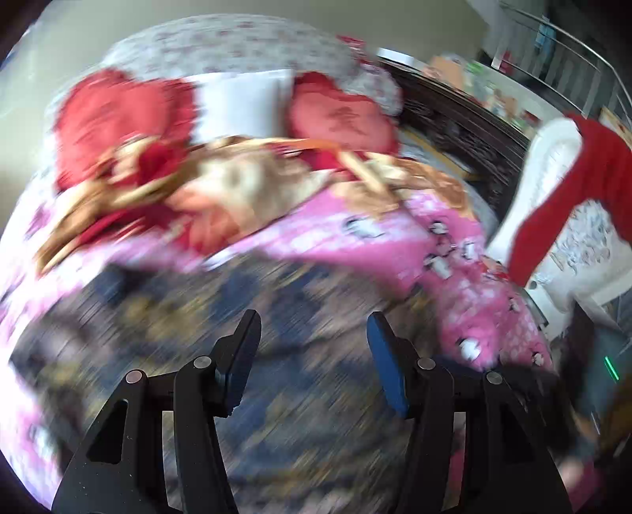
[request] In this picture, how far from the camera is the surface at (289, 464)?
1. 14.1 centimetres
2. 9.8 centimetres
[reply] 1
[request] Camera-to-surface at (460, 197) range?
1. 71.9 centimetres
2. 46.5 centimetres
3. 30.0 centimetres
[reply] 2
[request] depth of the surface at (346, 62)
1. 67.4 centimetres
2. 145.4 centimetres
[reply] 1
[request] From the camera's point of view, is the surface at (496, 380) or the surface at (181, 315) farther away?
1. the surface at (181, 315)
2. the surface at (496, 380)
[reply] 1
